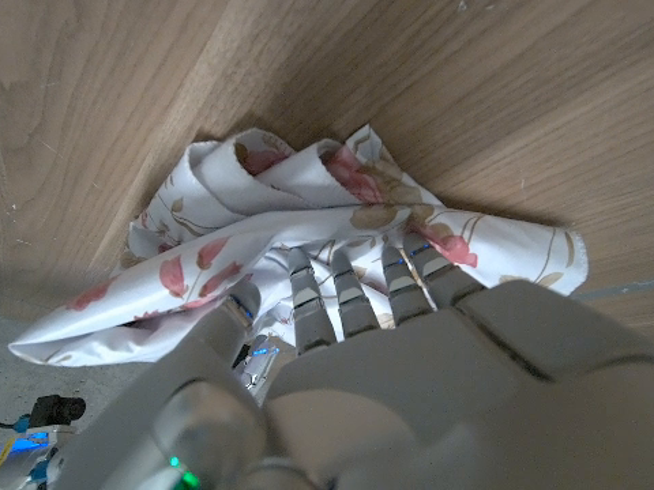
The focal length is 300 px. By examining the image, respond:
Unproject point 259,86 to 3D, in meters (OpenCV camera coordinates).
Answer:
(-0.037, -0.079, 0.165)

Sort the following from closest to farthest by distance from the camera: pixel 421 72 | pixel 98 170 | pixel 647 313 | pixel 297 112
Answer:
1. pixel 421 72
2. pixel 297 112
3. pixel 98 170
4. pixel 647 313

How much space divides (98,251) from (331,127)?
34.4 centimetres

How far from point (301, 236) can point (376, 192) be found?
0.054m

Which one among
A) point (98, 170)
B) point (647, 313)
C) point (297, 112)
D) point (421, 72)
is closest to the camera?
point (421, 72)

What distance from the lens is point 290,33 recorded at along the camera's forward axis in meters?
0.142

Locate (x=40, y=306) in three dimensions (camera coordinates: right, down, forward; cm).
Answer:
(-62.9, 12.5, 63.7)

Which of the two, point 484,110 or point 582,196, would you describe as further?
point 582,196

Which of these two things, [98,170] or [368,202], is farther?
[98,170]

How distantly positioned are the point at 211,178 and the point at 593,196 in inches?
9.31

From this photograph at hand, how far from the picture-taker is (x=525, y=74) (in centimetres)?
14.5

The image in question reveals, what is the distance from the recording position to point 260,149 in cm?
18.1

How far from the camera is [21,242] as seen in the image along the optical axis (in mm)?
369

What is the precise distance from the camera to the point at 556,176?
188 mm

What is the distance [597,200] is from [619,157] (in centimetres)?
3.4

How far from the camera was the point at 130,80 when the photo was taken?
0.558 ft

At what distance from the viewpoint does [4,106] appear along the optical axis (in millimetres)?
194

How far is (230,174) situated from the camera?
0.173m

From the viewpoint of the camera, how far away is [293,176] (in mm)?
178

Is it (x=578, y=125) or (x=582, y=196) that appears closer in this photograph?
(x=578, y=125)

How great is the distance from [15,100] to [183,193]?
0.395ft

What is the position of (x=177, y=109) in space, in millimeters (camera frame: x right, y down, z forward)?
(-91, -75, 183)
